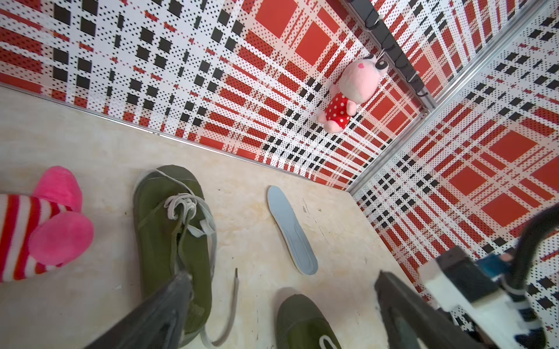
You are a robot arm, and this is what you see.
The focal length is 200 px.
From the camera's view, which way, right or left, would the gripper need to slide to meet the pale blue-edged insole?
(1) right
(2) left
1
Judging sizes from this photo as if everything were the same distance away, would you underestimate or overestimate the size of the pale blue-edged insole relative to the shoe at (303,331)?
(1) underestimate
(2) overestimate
1
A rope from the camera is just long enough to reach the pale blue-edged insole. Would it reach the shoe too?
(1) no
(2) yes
2
